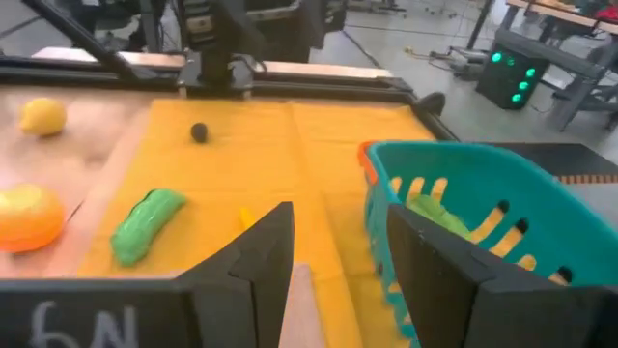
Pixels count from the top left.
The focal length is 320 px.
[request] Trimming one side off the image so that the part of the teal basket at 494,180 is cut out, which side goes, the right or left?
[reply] right
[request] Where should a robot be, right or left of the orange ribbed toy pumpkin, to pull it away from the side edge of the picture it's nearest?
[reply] right
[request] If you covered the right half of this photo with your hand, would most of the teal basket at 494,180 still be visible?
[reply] no
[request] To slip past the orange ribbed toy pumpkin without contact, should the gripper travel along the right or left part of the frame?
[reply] right
